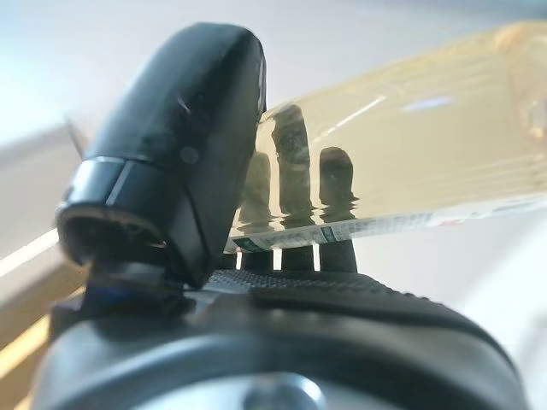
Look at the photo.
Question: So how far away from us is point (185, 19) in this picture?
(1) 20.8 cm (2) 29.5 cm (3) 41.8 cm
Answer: 2

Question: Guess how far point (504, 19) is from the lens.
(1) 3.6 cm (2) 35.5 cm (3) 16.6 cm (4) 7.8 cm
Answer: 3

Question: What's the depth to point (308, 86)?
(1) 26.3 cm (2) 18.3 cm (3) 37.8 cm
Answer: 1

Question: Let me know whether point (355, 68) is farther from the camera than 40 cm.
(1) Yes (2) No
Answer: 2

